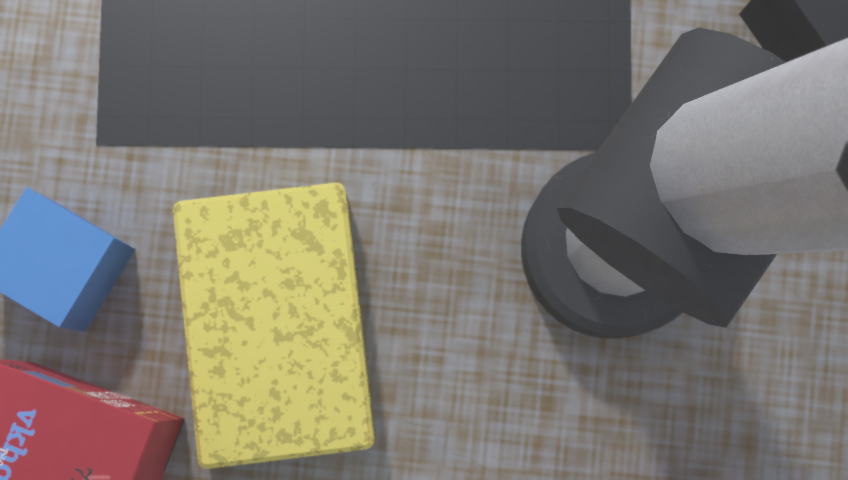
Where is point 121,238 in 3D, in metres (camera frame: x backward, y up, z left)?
(-0.590, 0.001, 0.136)

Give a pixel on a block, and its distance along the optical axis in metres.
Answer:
(58, 261), 0.546 metres

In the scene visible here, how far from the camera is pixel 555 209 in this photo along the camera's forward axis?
0.557 m

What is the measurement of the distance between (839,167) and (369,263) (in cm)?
38.9

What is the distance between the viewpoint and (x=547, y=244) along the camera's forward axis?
555 mm

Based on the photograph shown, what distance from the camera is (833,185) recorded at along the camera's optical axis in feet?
0.850

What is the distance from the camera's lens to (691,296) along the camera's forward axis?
38.1 centimetres

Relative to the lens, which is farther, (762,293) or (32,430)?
(762,293)

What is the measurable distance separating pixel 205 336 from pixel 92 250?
0.194 ft

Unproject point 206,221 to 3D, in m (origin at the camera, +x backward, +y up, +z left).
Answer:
(-0.562, 0.008, 0.093)

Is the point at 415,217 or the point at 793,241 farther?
the point at 415,217

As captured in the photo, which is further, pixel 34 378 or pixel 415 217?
pixel 415 217

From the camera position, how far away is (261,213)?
563 millimetres

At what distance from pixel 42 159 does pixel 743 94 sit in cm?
37.6

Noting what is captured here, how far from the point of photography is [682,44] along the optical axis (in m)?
0.390

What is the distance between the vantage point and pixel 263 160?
594 mm

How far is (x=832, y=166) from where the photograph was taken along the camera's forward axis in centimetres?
25.5

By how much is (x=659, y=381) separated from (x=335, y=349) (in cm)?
14.6
